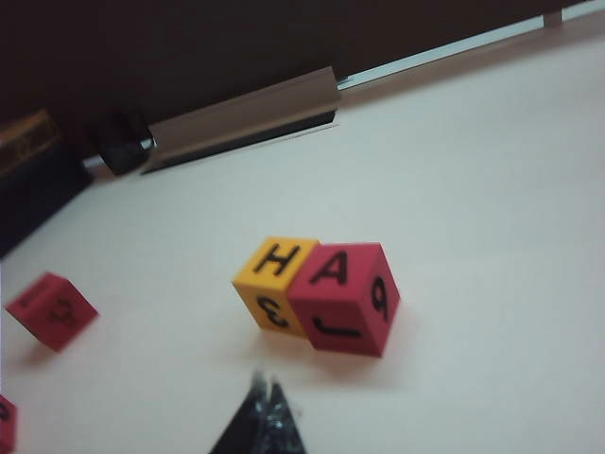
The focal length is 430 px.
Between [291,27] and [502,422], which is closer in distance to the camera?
[502,422]

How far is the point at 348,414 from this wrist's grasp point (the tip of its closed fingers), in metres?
0.17

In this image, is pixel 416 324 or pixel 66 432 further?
pixel 66 432

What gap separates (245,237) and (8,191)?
499 millimetres

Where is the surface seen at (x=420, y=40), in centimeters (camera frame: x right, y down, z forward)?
(17.3, -28.5, 66.4)

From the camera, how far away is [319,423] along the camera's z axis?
252 mm

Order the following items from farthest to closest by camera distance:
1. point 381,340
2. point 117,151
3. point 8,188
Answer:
1. point 117,151
2. point 8,188
3. point 381,340

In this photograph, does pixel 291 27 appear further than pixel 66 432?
Yes

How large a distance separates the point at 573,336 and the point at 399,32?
1.817 feet

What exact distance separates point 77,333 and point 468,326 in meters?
0.37

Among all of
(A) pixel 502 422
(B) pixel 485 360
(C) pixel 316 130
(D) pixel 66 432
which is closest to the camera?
(A) pixel 502 422

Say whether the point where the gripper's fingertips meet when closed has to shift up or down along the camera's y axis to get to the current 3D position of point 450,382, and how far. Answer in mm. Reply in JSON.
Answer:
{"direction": "down", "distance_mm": 51}

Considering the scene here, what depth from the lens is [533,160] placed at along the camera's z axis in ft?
1.25

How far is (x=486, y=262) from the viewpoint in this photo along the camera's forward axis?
30.4cm

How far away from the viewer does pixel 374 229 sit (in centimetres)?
38.4

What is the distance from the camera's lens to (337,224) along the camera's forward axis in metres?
0.41

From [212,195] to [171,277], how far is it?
6.64 inches

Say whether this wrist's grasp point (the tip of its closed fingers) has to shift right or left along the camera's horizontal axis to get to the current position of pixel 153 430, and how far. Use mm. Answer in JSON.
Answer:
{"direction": "left", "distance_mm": 96}

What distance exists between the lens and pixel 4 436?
0.32 meters

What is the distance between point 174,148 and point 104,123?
0.13m

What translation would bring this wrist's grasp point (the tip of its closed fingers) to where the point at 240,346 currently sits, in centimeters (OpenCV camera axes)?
(-4.2, 5.5, 23.2)

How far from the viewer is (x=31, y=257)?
64.9cm

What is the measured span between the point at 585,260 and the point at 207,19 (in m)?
0.64

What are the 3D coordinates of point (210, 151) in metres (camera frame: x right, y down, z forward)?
(-0.170, -0.128, 0.748)

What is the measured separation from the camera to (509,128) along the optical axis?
441 millimetres

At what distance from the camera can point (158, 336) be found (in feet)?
1.24

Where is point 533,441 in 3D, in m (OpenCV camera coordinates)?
(0.106, 0.101, 0.203)
